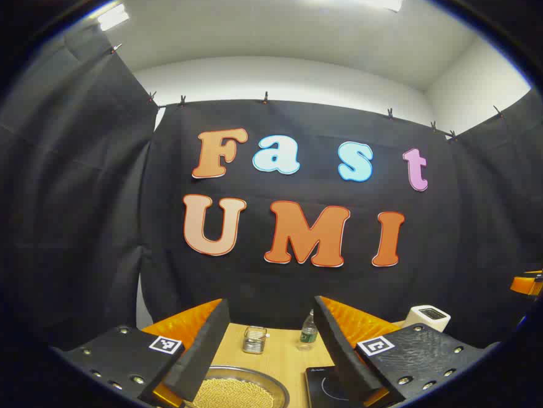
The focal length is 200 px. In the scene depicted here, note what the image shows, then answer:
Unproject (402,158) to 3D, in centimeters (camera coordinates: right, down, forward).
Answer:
(66.1, -25.6, 81.4)

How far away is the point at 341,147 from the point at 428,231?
658 millimetres

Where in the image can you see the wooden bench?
(279, 353)

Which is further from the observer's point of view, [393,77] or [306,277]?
[393,77]

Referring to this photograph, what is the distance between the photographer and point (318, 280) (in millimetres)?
854

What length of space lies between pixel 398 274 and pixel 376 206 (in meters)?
0.406

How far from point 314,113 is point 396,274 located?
1.029 meters

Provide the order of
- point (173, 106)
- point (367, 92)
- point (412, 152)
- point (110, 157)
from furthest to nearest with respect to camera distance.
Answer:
point (367, 92) > point (173, 106) > point (412, 152) > point (110, 157)

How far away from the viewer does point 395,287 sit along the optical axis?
75.6 centimetres

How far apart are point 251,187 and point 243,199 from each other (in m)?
0.068

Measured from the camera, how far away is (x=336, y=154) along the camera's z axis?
2.916 ft

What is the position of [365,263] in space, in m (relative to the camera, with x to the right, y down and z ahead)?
(0.432, 0.310, 0.800)

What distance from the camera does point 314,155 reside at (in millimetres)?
912

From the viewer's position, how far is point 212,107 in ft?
3.149

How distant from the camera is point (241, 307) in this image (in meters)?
0.874

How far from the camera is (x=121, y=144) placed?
73.6 centimetres

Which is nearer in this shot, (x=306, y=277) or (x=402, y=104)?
(x=306, y=277)

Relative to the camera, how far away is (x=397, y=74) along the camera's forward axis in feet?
3.584
